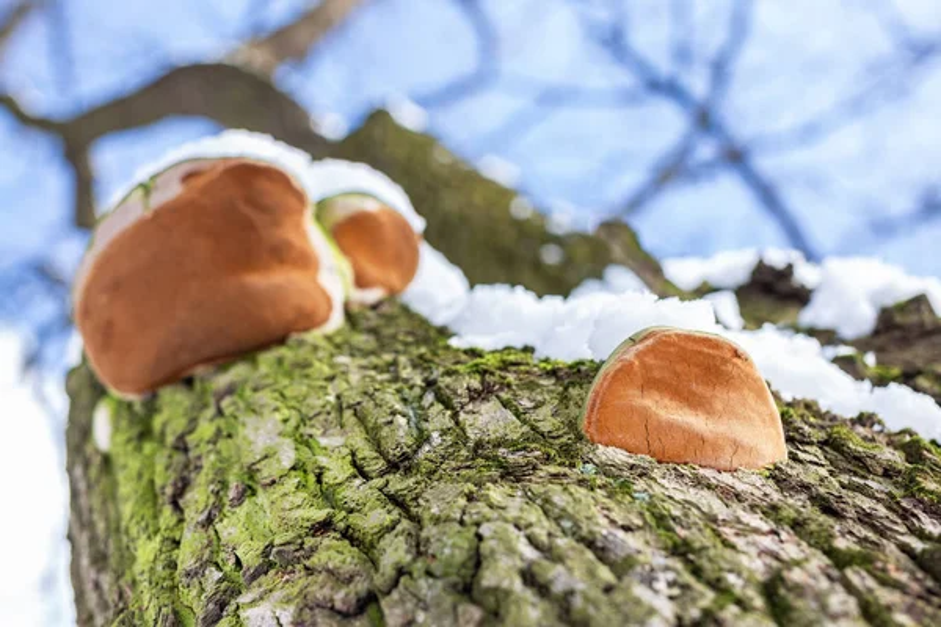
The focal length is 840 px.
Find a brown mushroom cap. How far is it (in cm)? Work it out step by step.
Position in the image: (199, 275)
Endpoints: (87, 344), (309, 212)
Size in pixels = √((309 − 87)² + (344 − 212)²) = 258 px
Real size ≈ 12.5 cm
Depth = focal length × real size / size in pixels = 840 × 12.5 / 258 = 40.7 cm
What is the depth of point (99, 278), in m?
0.413
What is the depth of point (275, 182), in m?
0.415
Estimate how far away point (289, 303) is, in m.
0.411
